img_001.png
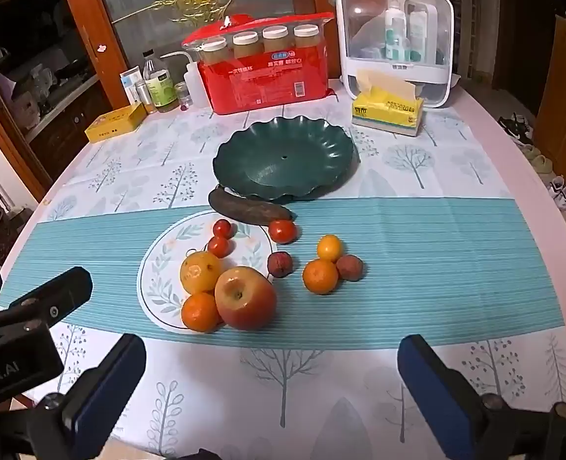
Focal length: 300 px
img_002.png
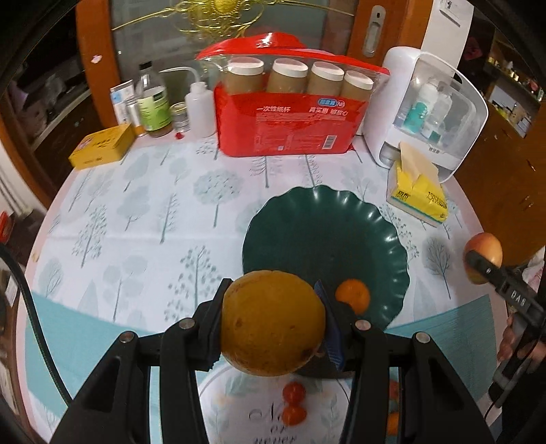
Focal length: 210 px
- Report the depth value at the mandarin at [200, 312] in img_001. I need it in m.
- 0.313 m.
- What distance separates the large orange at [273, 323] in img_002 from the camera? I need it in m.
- 0.078 m.
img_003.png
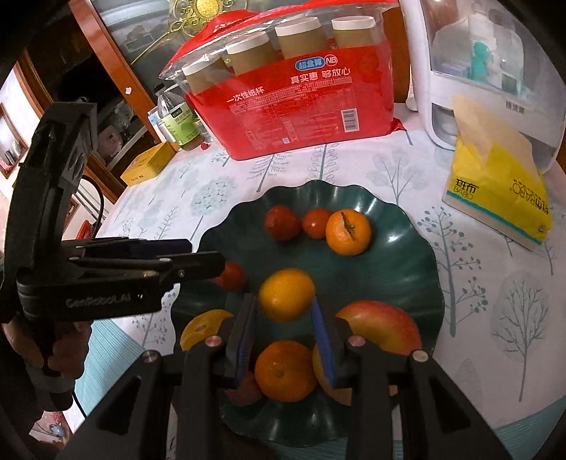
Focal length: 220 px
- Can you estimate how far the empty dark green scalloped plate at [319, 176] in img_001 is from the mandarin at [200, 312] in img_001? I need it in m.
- 0.274 m.
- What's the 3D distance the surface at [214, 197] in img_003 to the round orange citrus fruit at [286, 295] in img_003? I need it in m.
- 0.253 m.
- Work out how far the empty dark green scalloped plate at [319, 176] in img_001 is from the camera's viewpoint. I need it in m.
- 0.464 m.
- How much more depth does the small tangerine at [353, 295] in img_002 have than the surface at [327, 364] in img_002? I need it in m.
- 0.035 m.
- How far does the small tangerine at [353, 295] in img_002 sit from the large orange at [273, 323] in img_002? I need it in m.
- 0.181 m.
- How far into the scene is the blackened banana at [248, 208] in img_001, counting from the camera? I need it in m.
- 0.417 m.
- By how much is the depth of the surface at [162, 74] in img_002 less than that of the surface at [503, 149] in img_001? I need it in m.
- 0.164 m.
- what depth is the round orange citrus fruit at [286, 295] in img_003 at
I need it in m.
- 0.112 m.
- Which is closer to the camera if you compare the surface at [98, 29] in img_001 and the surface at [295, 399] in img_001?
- The surface at [295, 399] in img_001.
